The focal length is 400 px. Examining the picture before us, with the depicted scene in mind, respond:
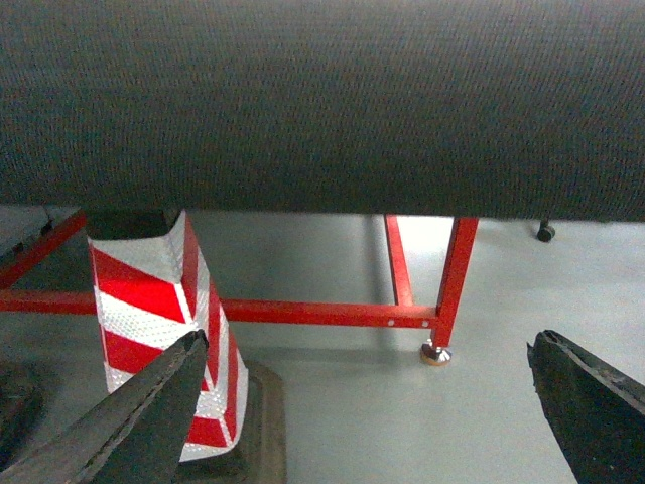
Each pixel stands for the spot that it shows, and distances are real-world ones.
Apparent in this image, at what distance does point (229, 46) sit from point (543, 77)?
9.2 centimetres

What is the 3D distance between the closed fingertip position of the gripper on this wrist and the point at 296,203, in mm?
59

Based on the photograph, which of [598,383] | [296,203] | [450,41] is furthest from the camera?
[296,203]

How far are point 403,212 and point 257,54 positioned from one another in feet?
0.229

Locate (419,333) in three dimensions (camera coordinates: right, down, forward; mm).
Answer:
(263, 241, 1173)

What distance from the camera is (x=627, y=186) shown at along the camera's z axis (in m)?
0.127

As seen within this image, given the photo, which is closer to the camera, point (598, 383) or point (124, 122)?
point (598, 383)

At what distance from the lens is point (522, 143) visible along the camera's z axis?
0.124 metres

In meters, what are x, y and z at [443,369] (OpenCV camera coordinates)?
(0.298, 0.311, 1.050)

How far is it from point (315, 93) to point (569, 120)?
77mm

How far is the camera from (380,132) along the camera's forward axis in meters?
0.124

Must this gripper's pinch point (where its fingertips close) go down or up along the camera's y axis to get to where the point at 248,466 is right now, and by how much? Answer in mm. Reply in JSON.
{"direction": "down", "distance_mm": 385}

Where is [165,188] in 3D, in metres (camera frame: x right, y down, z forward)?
(-0.056, -0.021, 0.138)

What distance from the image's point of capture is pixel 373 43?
0.116m

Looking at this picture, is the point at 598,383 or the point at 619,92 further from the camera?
the point at 619,92

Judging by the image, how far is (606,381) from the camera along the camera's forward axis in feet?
0.288

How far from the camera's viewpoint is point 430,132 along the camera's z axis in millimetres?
124

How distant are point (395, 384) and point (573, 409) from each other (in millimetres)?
977

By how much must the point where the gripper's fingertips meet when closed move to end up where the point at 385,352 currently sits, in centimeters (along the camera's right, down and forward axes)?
(14.5, 25.8, 100.6)

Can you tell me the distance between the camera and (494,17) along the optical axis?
0.116 m

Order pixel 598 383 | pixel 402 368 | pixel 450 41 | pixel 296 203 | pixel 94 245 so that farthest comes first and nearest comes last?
pixel 402 368 → pixel 94 245 → pixel 296 203 → pixel 450 41 → pixel 598 383

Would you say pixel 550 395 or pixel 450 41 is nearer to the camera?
pixel 550 395

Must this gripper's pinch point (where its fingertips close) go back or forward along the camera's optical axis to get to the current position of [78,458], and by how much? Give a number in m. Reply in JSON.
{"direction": "back", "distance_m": 0.040}

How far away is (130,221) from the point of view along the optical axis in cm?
51.3

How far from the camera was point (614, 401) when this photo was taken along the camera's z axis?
7.5cm

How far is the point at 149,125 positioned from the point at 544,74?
120 millimetres

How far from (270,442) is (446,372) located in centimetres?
48.6
